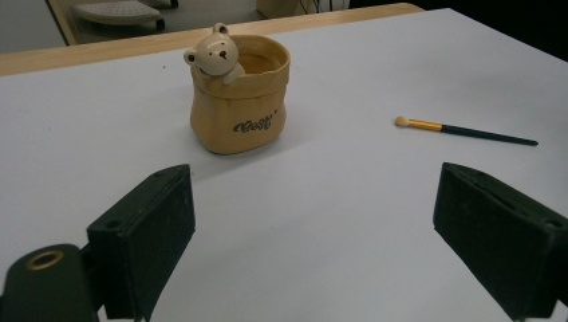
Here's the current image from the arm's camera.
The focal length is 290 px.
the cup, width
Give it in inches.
2.9 inches

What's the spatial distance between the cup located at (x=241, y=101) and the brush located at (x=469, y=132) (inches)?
9.8 inches

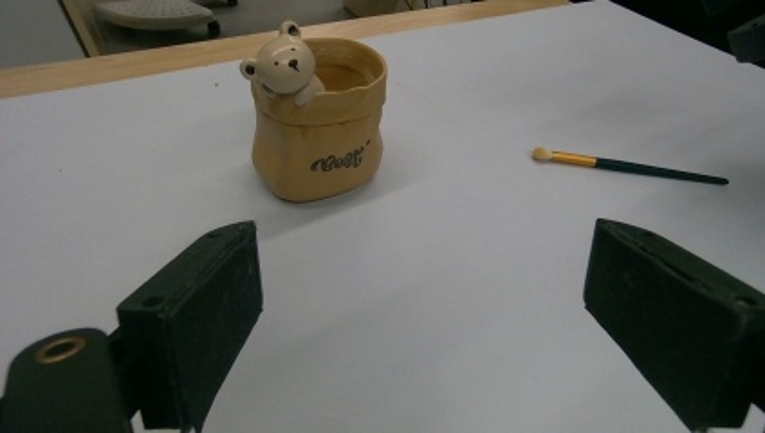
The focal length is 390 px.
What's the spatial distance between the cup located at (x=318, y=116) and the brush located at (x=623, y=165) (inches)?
9.6 inches

